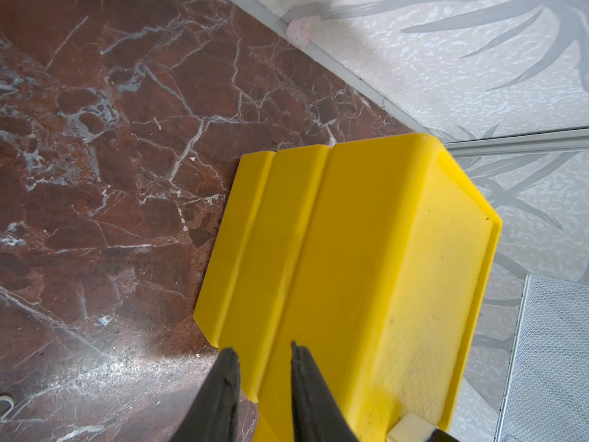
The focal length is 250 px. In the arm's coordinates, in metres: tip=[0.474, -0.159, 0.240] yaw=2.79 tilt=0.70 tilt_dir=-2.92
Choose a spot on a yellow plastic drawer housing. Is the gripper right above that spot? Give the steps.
Yellow plastic drawer housing: pixel (370, 289)
Going straight down, the gripper lands at: (148, 249)
Error right in the picture: about 0.073 m
Error up in the picture: about 0.009 m (measured parallel to the ground, though from here the point appears below the landing spot)
Picture right, in the arm's axes = (cos(yaw), sin(yaw)) = (cos(2.79), sin(2.79)) = (-0.939, 0.344)
Picture up, in the arm's axes = (-sin(yaw), cos(yaw)) = (-0.344, -0.939)
Move = error right * picture right + error up * picture up = 0.073 * (-0.939, 0.344) + 0.009 * (-0.344, -0.939) = (-0.072, 0.017) m
Goal = tip + move = (0.474, -0.159) + (-0.072, 0.017) = (0.402, -0.142) m
Length of the move = sqrt((-0.072)^2 + 0.017^2) = 0.074 m
Lined up (within 0.02 m)? 0.074 >= 0.02, so no
